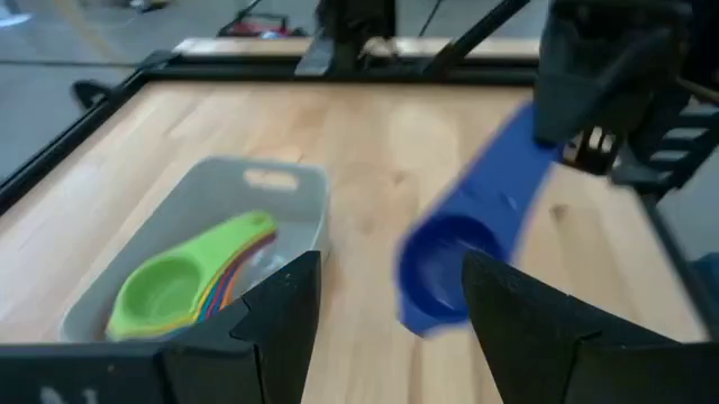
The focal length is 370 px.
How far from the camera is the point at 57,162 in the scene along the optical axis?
0.491 meters

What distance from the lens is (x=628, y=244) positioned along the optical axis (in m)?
0.348

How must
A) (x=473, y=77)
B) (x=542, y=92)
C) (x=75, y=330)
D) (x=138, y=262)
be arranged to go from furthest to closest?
1. (x=473, y=77)
2. (x=138, y=262)
3. (x=75, y=330)
4. (x=542, y=92)

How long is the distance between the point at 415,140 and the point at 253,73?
31.4 cm

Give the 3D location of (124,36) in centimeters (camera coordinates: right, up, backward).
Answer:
(-212.7, 151.4, -320.8)

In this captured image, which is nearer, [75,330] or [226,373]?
[226,373]

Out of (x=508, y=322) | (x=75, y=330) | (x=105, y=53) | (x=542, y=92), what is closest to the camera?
(x=508, y=322)

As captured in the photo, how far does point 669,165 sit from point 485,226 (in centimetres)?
63.5

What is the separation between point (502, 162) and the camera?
6.46 inches

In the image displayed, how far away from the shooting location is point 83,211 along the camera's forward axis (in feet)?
1.396

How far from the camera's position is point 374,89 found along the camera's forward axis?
22.76 inches

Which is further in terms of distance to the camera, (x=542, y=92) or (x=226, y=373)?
(x=542, y=92)

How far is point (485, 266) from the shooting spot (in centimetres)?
9.2

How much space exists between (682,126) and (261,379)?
71.2cm

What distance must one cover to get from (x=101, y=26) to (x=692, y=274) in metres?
4.526

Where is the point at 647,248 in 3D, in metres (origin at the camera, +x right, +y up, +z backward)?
(0.272, -0.041, -0.343)

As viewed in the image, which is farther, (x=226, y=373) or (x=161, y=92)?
(x=161, y=92)

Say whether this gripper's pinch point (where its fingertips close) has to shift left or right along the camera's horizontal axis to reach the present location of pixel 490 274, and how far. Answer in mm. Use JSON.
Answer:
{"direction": "right", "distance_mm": 21}

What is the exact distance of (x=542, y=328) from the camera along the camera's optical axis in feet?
0.225

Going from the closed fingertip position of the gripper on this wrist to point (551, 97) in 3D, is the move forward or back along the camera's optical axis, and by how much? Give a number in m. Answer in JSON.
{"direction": "forward", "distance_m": 0.062}

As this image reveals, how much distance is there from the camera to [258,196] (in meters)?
0.373

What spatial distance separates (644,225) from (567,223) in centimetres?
7.5

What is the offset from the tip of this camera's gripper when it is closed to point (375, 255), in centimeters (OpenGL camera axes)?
(0.3, -2.9, -24.8)

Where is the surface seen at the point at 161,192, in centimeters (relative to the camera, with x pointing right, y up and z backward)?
(-24.6, 1.7, -44.2)

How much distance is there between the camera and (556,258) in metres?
0.342

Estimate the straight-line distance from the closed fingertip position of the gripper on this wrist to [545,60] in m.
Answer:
0.142

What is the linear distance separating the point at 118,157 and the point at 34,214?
116mm
